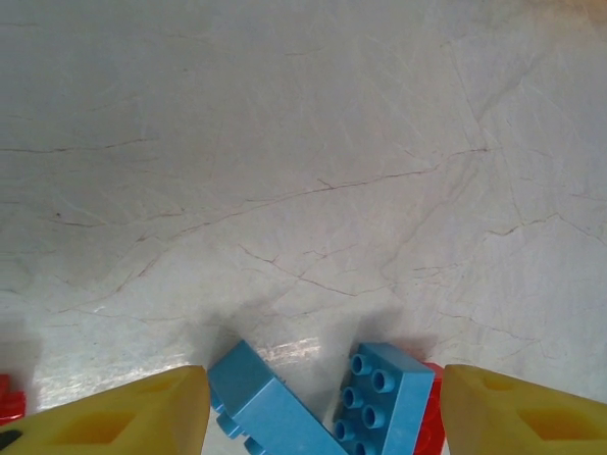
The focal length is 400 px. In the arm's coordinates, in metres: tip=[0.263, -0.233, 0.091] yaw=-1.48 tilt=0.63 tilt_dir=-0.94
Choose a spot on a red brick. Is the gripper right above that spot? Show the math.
Red brick: pixel (428, 434)
Where the gripper would land: (222, 305)
Gap right in the image ≈ 0.092 m
Gap up in the image ≈ -0.077 m
Image right, in the arm's axes = (cos(yaw), sin(yaw)) = (cos(-1.48), sin(-1.48)) = (0.091, -0.996)
Image up, in the arm's axes = (-sin(yaw), cos(yaw)) = (0.996, 0.091)
Move = gap right × image right + gap up × image up = 0.092 × (0.091, -0.996) + (-0.077) × (0.996, 0.091) = (-0.068, -0.099) m
Goal = tip + move = (0.263, -0.233) + (-0.068, -0.099) = (0.195, -0.332) m
Length of the move = √((-0.068)² + (-0.099)²) = 0.120 m
Lined up (within 0.02 m)? 0.120 ≥ 0.02, so no
